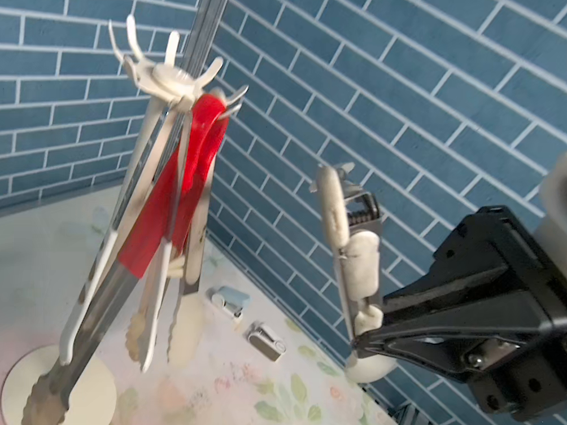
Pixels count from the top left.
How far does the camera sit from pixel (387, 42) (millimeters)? 661
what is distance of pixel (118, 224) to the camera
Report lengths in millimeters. 240
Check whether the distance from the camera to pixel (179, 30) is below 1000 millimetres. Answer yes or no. Yes
